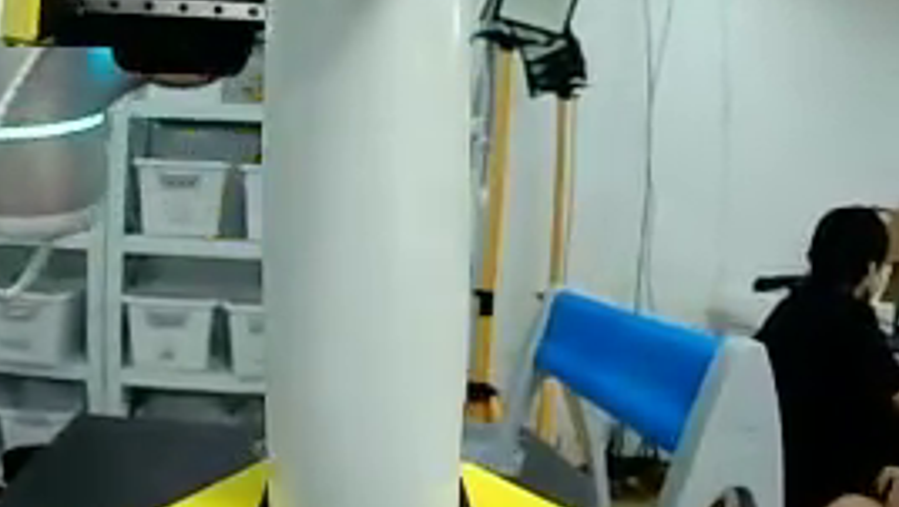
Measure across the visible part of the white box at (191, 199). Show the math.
Real size: about 26.2 cm
Endpoints: (140, 196), (224, 201)
Apparent size = sqrt((224 - 140)^2 + (201 - 196)^2) = 84 px
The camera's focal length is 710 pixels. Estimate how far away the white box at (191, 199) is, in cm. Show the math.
Distance from the camera = focal length * real size / apparent size = 710 * 26.2 / 84 = 221.5 cm
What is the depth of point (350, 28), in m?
0.07
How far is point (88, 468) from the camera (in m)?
0.77
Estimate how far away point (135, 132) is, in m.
2.24
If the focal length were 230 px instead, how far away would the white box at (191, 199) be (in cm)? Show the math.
Distance from the camera = focal length * real size / apparent size = 230 * 26.2 / 84 = 71.7 cm
